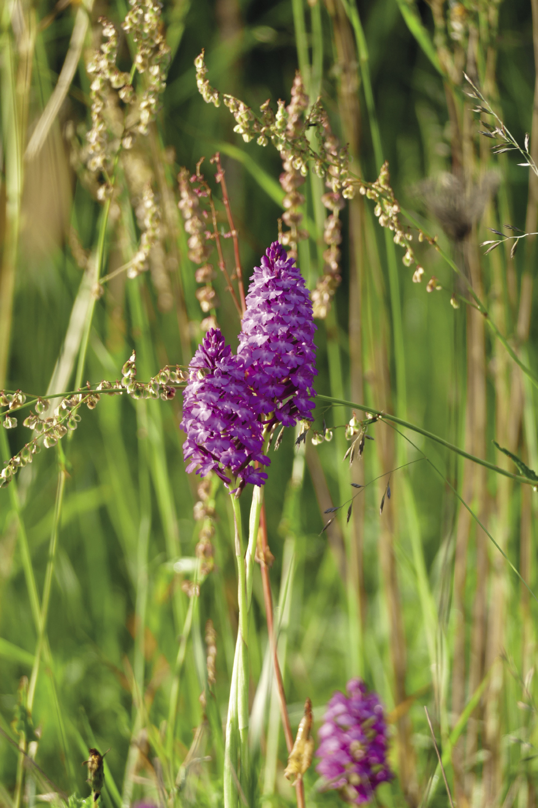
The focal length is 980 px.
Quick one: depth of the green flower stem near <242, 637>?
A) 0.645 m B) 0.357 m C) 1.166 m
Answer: B) 0.357 m
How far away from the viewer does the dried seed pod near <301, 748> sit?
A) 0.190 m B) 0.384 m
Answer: B) 0.384 m
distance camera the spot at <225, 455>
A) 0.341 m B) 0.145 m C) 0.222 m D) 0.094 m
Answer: A) 0.341 m
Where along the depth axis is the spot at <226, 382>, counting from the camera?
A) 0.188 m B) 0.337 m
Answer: B) 0.337 m
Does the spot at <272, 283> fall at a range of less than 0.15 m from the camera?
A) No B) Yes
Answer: A) No
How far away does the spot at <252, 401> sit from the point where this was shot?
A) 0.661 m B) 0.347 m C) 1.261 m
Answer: B) 0.347 m
